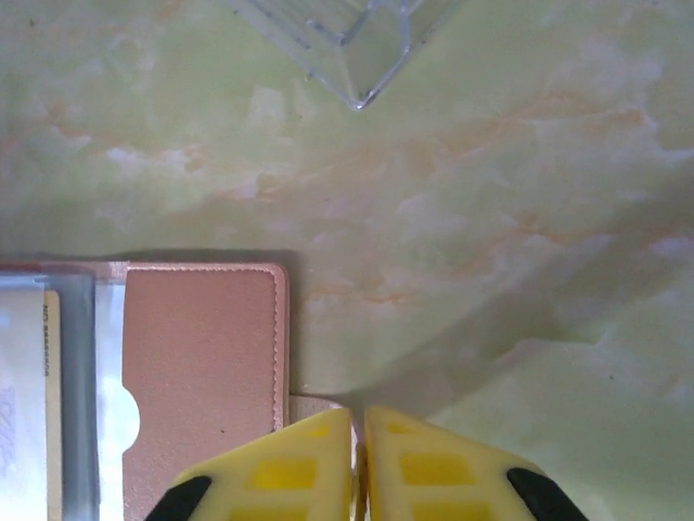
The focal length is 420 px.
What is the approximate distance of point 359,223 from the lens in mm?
129

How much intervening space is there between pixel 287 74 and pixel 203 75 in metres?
0.03

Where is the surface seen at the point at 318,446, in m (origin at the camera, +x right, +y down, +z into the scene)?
(-0.006, 0.032, 0.073)

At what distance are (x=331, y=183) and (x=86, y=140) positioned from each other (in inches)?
3.94

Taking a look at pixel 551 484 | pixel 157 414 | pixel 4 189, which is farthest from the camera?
pixel 4 189

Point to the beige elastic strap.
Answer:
(309, 406)

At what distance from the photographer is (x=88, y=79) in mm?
158

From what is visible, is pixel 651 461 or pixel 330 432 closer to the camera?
pixel 330 432

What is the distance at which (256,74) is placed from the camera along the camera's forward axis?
0.14 metres

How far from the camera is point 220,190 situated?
14.2 centimetres

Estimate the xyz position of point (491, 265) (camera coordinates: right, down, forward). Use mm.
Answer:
(40, 1, 118)

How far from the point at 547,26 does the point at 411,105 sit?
4.2 centimetres

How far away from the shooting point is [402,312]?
0.410 feet

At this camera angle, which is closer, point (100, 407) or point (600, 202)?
point (600, 202)

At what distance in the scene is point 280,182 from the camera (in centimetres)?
13.6

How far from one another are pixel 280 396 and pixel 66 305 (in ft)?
0.27

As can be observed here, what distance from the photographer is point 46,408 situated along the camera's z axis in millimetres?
147

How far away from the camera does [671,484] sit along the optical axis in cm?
10.6
